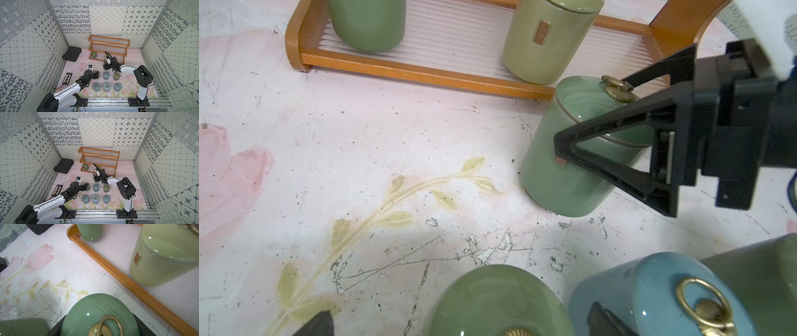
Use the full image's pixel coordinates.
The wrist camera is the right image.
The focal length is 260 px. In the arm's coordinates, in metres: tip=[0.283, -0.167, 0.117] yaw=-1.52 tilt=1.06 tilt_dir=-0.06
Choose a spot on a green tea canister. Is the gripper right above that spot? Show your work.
Green tea canister: pixel (365, 0)
Going straight down, the gripper lands at: (452, 332)
Error right in the image ~ -0.082 m
Error up in the image ~ 0.237 m
Image right, in the arm's axes = (cos(yaw), sin(yaw)) = (cos(-1.52), sin(-1.52)) = (0.051, -0.999)
Image up, in the arm's axes = (-sin(yaw), cos(yaw)) = (0.999, 0.051)
Move = error right * image right + error up * image up = -0.082 * (0.051, -0.999) + 0.237 * (0.999, 0.051) = (0.233, 0.094) m
Goal = tip + move = (0.283, -0.167) + (0.233, 0.094) = (0.516, -0.073) m
Length of the move = sqrt(0.233**2 + 0.094**2) = 0.251 m
Lined up (within 0.02 m)? 0.251 >= 0.02, so no
